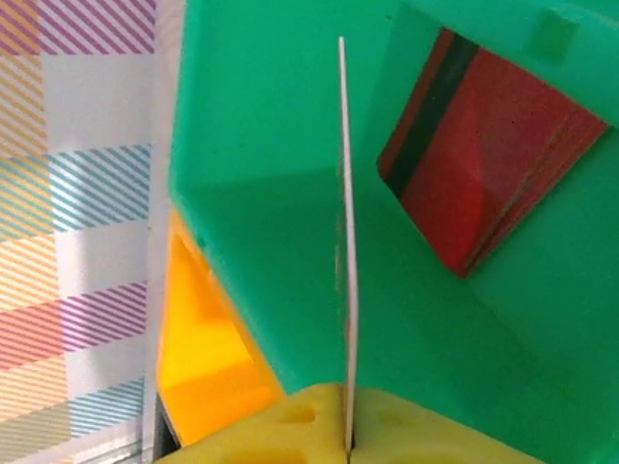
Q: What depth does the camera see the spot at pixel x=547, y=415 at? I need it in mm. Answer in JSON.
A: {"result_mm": 160}
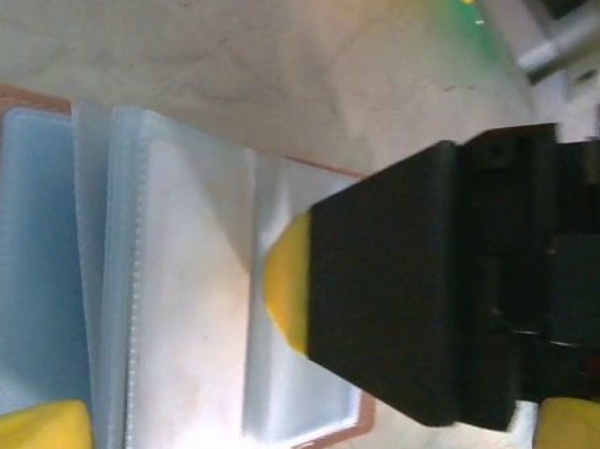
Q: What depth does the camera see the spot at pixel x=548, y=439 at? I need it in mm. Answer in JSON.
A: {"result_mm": 89}
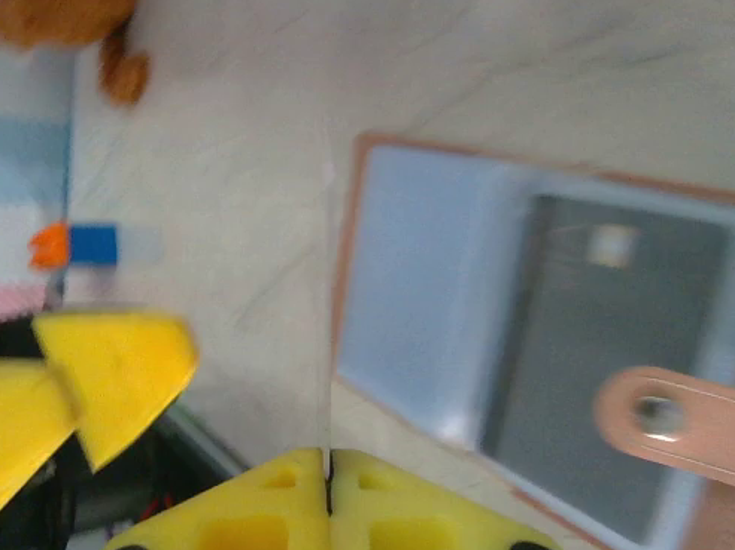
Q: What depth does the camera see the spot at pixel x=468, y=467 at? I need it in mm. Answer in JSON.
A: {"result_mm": 211}
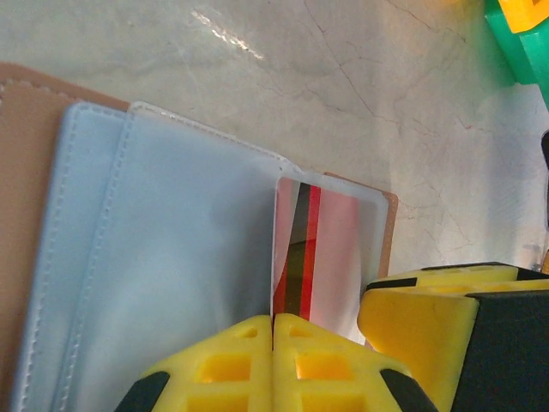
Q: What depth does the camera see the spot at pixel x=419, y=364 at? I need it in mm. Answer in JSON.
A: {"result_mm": 98}
